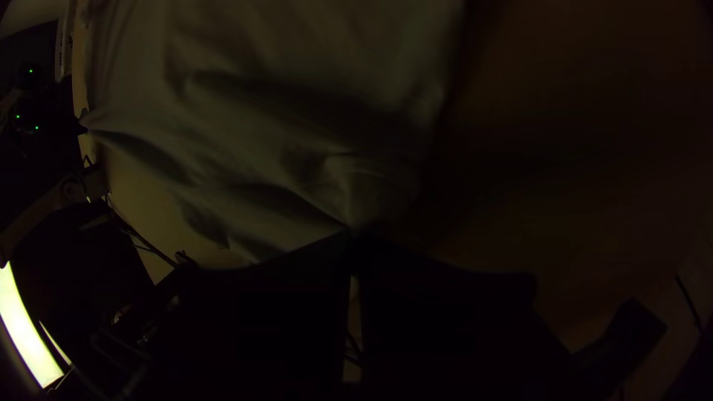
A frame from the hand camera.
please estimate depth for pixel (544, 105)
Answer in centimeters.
around 10.0 centimeters
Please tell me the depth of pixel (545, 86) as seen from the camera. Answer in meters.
around 0.096 meters
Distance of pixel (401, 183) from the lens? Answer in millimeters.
around 117 millimeters
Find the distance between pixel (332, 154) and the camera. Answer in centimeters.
around 12.4 centimeters
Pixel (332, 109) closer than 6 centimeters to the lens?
no
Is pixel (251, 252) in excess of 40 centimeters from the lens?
no
